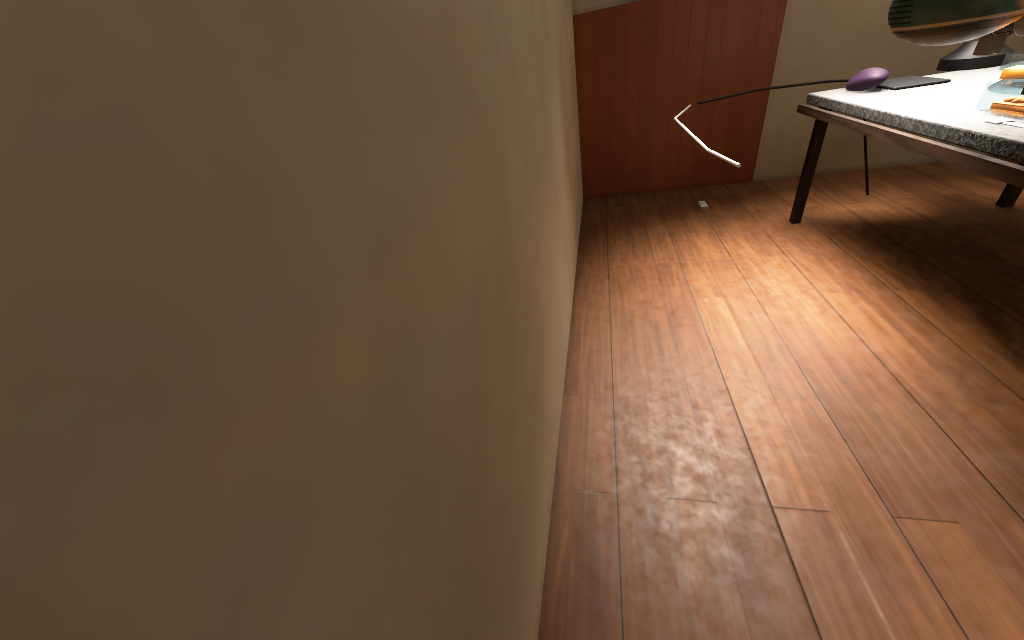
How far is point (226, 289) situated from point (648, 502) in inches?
48.20

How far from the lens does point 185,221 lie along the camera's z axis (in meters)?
0.167

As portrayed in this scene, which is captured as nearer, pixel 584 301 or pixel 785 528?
pixel 785 528

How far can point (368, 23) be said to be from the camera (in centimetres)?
30.3

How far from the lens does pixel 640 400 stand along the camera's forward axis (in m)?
1.440

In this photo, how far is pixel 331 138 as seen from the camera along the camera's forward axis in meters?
0.258

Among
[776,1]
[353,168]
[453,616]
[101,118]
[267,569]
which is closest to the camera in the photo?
[101,118]

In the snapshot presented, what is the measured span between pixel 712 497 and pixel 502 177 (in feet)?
3.538

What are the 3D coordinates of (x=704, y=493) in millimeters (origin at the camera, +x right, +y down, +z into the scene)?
(576, 519, 1115)

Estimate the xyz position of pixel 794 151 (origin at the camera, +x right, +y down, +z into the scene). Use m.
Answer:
(2.247, -1.340, 2.963)

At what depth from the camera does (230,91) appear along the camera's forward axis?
7.43 inches

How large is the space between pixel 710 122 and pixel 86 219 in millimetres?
3627

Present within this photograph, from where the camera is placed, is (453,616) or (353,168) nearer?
(353,168)

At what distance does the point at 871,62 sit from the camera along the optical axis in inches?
101.59

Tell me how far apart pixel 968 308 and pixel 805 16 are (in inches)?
87.22

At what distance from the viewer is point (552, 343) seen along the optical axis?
1277 mm

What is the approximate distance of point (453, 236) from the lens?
0.463m

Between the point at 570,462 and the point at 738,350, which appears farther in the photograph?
the point at 738,350

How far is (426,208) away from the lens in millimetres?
394

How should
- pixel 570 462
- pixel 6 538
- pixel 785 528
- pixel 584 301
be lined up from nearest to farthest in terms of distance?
pixel 6 538, pixel 785 528, pixel 570 462, pixel 584 301

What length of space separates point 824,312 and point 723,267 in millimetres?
554

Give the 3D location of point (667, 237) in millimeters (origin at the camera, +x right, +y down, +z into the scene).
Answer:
(1061, -563, 2542)

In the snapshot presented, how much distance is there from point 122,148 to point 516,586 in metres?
0.830
